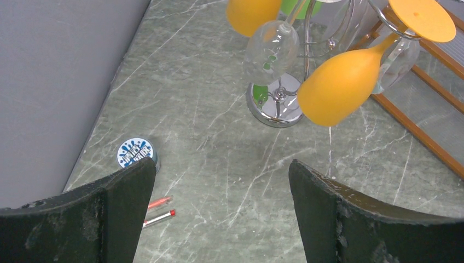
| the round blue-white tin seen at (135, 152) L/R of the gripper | left |
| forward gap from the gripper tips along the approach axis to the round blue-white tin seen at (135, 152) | 6 inches |
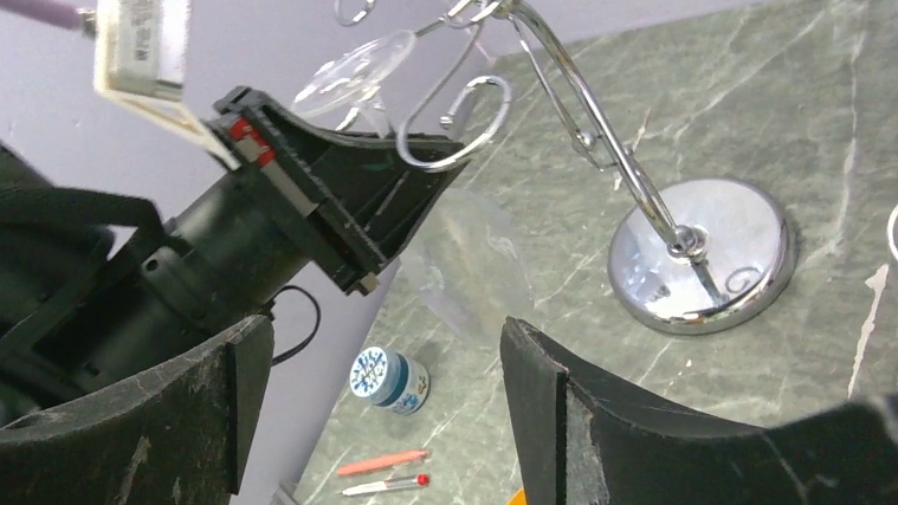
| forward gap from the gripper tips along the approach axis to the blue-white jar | 7 inches |
